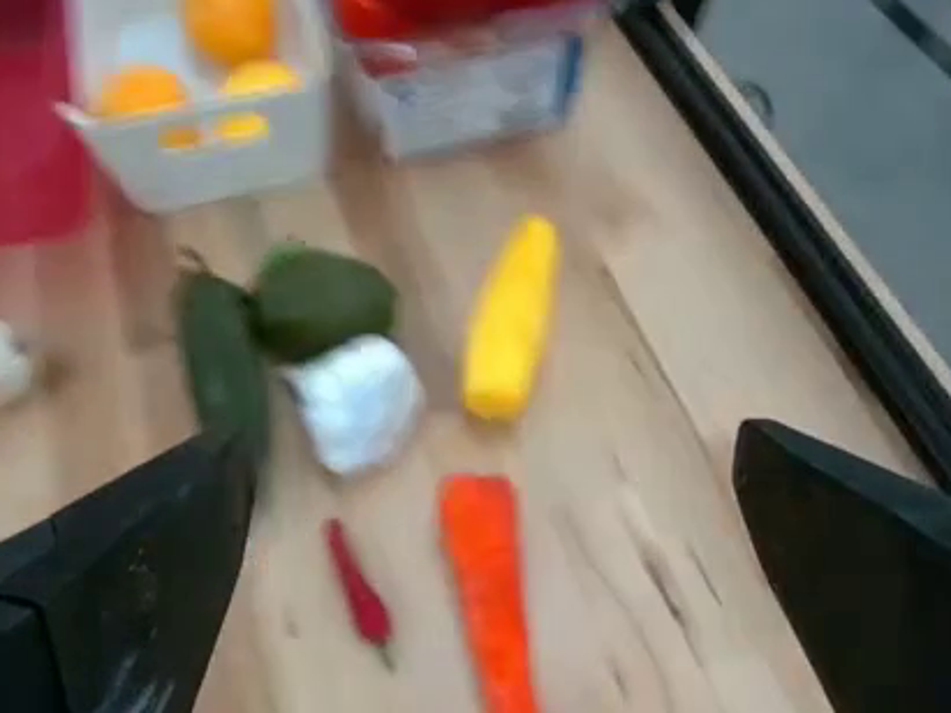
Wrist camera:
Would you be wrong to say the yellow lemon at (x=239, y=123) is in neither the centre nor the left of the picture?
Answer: yes
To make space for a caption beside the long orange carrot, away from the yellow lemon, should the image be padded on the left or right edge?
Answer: right
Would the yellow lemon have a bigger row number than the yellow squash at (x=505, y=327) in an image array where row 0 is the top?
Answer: no
